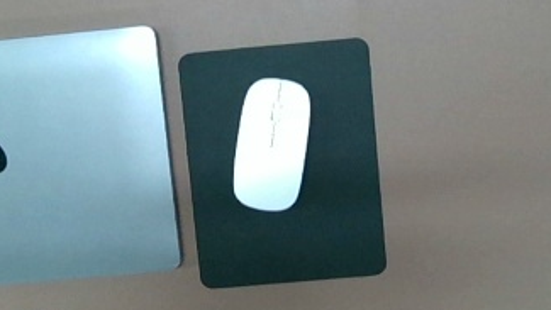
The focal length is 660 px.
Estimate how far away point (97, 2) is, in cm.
55.9
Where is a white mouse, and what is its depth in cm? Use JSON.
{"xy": [275, 116], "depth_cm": 55.5}
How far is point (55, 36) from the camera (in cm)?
55.5
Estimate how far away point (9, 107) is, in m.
0.560
